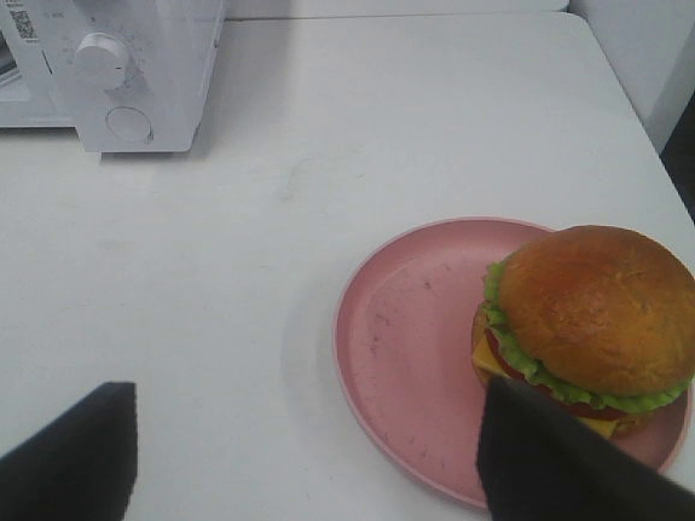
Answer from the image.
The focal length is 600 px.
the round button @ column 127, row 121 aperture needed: 36 mm
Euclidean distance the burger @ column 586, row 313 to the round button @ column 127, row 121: 378 mm
